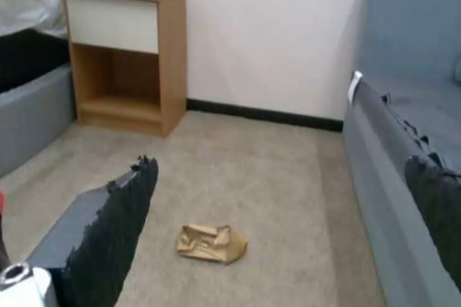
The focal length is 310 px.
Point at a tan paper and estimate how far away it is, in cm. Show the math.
Location: (221, 245)
Edges: (178, 236), (246, 248)
Size in pixels = √((246 - 178)² + (248 - 236)²) = 69 px
True size ≈ 18.1 cm
Distance = focal length × true size / size in pixels = 310 × 18.1 / 69 = 81.3 cm
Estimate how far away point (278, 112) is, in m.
1.60
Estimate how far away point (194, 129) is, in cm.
144.3
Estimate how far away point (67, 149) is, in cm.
118.9
